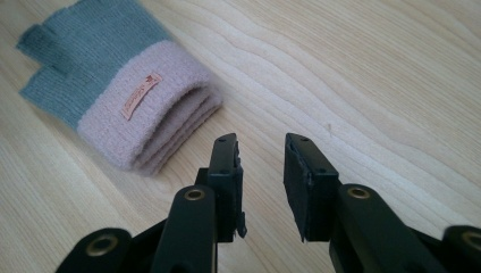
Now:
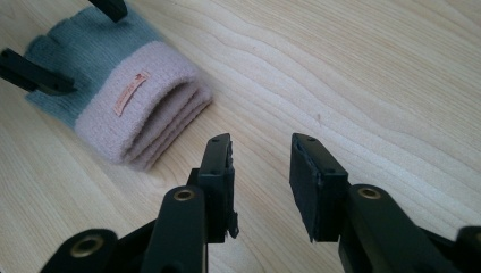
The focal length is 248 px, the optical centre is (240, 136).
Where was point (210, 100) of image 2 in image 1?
[220, 105]
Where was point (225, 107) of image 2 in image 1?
[234, 112]
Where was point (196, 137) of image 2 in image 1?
[205, 141]
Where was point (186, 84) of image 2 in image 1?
[199, 89]
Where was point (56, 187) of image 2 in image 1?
[53, 189]
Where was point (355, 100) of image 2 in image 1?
[365, 112]
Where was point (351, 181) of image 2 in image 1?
hidden
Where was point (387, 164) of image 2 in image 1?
[395, 177]
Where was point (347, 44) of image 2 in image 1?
[358, 54]
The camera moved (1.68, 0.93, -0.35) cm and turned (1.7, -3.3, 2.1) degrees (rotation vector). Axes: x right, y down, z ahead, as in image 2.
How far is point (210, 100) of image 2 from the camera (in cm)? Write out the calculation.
In image 1: (220, 105)
Lens distortion: small
Corrected for the turn = (220, 105) rotated by (-1.7, 3.3, -2.1) degrees = (233, 113)
Shift in x = 233 - 210 = 23 px
Pixels from centre = 233 - 240 = -7 px
Depth = (focal length · move right - pixels from centre · move ahead) / shift = (248 · 1.68 - (-7) · (-0.35)) / 23 = (416.64 - 2.45) / 23 = 414.19 / 23 = 18.0 cm
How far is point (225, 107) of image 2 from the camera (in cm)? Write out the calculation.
In image 1: (234, 112)
Lens distortion: small
Corrected for the turn = (234, 112) rotated by (-1.7, 3.3, -2.1) degrees = (248, 119)
Shift in x = 248 - 225 = 23 px
Pixels from centre = 248 - 240 = 8 px
Depth = (focal length · move right - pixels from centre · move ahead) / shift = (248 · 1.68 - 8 · (-0.35)) / 23 = (416.64 - (-2.8)) / 23 = 419.44 / 23 = 18.2 cm
